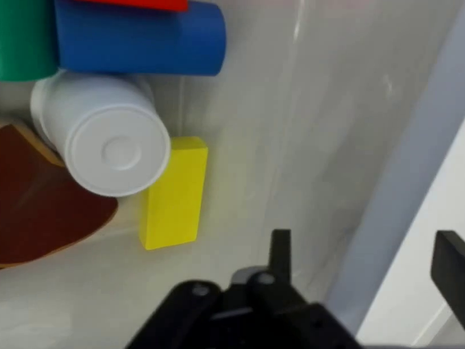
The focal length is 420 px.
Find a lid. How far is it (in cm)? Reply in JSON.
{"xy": [117, 146], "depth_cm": 14.8}
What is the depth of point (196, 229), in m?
0.23
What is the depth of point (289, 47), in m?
0.22
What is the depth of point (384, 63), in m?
0.26
